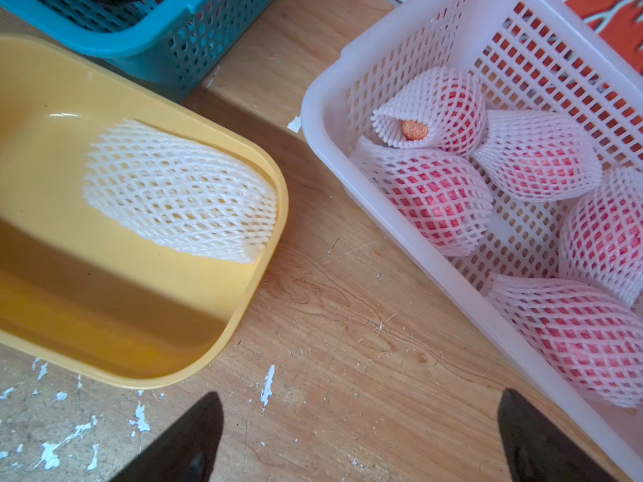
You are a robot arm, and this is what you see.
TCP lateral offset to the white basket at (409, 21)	3.5 centimetres to the right
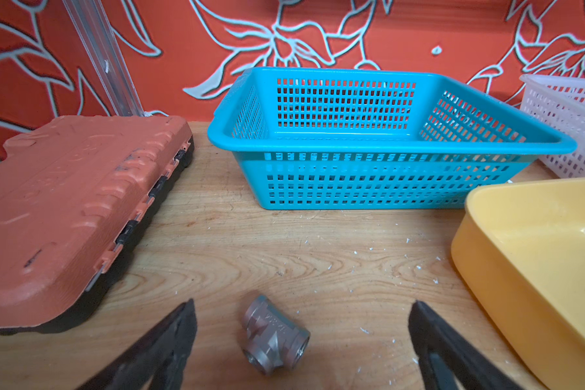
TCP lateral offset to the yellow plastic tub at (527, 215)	24.4 centimetres to the right
